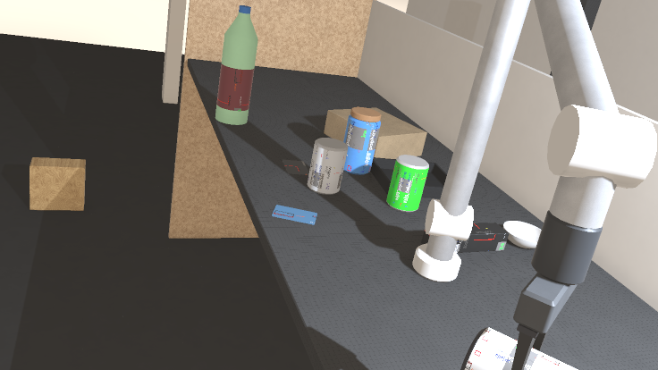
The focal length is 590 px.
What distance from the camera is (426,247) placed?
106.5 cm

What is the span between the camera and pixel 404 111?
6.743ft

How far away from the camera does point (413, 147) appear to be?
1632 mm

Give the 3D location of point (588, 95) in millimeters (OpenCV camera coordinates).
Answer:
(241, -83, 537)

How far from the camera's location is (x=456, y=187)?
988 millimetres

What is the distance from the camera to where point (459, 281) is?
1.057 metres

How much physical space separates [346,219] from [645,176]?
753 mm

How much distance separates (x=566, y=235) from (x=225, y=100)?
1205mm

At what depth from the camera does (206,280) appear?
227.8cm

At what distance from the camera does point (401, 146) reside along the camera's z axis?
5.239 feet

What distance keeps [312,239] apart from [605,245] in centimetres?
61.5

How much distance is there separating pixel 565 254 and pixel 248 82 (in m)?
1.191

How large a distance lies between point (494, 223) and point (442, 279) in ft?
0.812

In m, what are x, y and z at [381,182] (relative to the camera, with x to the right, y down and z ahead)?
(0.125, -0.005, 1.407)

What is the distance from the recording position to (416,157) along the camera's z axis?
1.303 m

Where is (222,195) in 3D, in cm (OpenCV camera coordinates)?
(-44.9, 4.3, 250.0)

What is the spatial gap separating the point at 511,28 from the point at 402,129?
2.494 feet

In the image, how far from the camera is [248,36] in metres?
1.536
